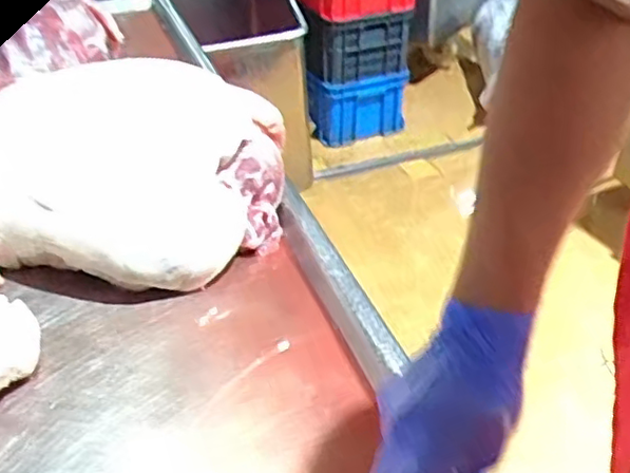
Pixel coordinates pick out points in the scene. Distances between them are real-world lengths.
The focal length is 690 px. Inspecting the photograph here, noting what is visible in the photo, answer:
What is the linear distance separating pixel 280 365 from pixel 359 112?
6.503ft

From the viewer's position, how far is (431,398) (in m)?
0.42

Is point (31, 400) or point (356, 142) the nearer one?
point (31, 400)

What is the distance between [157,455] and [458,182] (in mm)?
2252

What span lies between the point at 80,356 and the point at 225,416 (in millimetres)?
162

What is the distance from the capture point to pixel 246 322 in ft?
2.29

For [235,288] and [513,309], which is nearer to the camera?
[513,309]

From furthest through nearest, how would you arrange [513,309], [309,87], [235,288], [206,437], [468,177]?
[468,177]
[309,87]
[235,288]
[206,437]
[513,309]

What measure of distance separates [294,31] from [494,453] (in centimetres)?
138.3

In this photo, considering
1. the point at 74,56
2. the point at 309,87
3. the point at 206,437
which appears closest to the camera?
the point at 206,437

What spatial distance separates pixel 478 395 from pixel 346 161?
7.010ft

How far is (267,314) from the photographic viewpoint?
713mm

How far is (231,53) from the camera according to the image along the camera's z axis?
5.613 feet

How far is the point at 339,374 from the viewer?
626 millimetres

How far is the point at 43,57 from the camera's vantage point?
41.08 inches

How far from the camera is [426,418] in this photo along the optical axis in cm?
40.8

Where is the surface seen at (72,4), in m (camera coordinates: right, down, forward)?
(-0.435, -0.415, 1.230)

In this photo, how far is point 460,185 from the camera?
264.4 cm

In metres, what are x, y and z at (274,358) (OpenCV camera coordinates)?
(-0.037, 0.112, 0.640)

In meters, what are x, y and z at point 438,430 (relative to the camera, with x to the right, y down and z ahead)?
(0.071, 0.112, 0.404)

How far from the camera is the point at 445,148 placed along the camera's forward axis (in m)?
2.67

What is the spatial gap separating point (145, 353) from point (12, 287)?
180mm

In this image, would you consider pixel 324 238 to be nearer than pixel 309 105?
Yes
